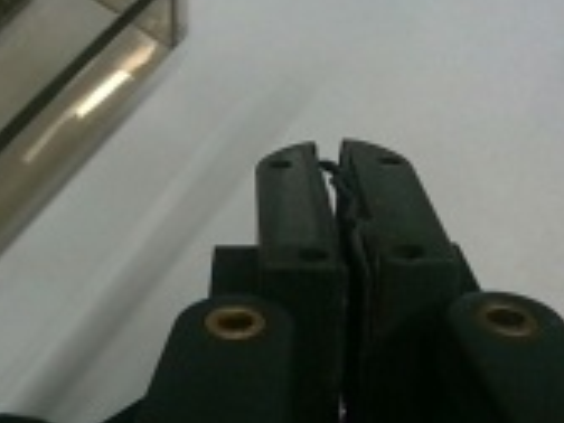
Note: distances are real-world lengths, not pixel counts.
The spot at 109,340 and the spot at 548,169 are fourteen centimetres apart.
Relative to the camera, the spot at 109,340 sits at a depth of nineteen centimetres.
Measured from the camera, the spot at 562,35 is twenty-four centimetres away.
